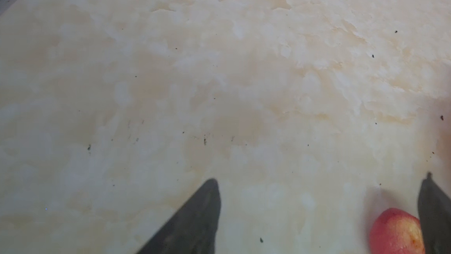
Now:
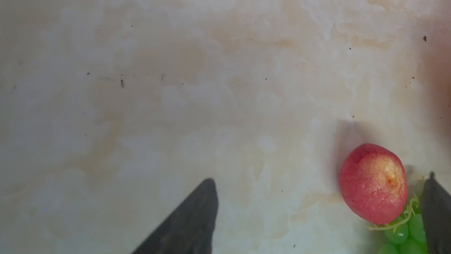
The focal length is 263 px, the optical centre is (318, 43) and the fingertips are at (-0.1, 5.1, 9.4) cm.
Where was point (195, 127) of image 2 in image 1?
[253, 181]
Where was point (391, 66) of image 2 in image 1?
[412, 141]
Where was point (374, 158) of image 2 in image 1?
[399, 218]
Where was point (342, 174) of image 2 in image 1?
[371, 235]
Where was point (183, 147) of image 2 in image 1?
[244, 197]
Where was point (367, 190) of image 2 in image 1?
[394, 248]
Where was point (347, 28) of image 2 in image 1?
[373, 106]
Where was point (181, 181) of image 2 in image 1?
[240, 226]
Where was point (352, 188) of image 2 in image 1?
[381, 246]
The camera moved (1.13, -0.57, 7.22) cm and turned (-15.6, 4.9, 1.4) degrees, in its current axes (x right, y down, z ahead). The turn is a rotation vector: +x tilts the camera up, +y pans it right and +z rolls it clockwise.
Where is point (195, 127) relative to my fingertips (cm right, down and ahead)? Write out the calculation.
Same point in image 1: (253, 181)
Lens distortion: small
With the camera's turn undone = (253, 181) rotated by (15.6, -4.9, -1.4) degrees = (238, 103)
Disparity in x = 238 - 195 = 43 px
Pixels from centre = 238 - 318 = -80 px
Depth = (focal length * move right - pixels from centre * move ahead) / disparity = (263 * 1.13 - (-80) * 7.22) / 43 = (297.19 - (-577.6)) / 43 = 874.79 / 43 = 20.3 cm
Right of the camera: about -9.5 cm
Down from the camera: about 6.0 cm
Offset = (right, down, depth) - fingertips = (-9.5, 6.0, 20.3) - (-0.1, 5.1, 9.4) = (-9.4, 0.9, 10.9) cm
Would the fingertips close on that exact spot? no
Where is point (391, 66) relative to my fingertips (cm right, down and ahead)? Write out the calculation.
Same point in image 1: (412, 141)
Lens distortion: small
With the camera's turn undone = (412, 141) rotated by (15.6, -4.9, -1.4) degrees = (384, 62)
Disparity in x = 384 - 391 = -7 px, too small to triangulate
Estimated depth: about 28.9 cm
Right of the camera: about 8.0 cm
Down from the camera: about 2.3 cm
Offset = (right, down, depth) - fingertips = (8.0, 2.3, 28.9) - (-0.1, 5.1, 9.4) = (8.1, -2.8, 19.5) cm
Would the fingertips close on that exact spot? no
